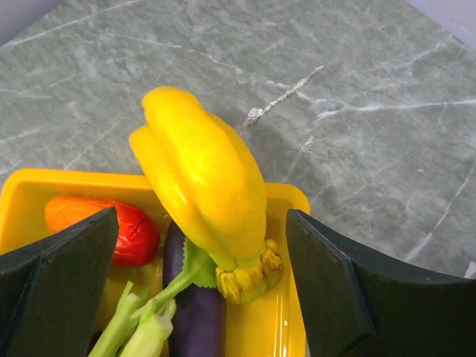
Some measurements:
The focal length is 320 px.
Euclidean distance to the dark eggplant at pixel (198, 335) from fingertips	0.126 metres.
